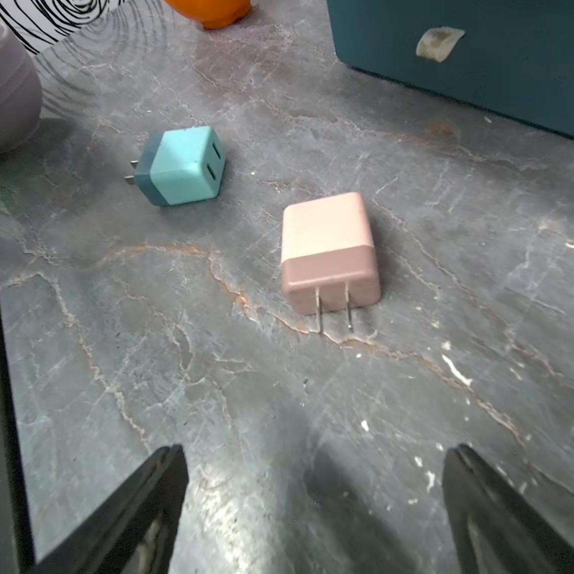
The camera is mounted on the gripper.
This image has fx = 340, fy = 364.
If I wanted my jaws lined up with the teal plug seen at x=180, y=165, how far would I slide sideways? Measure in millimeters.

80 mm to the left

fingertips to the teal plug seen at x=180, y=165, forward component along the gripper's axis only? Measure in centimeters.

14.0 cm

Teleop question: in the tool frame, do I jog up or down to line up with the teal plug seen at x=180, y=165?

up

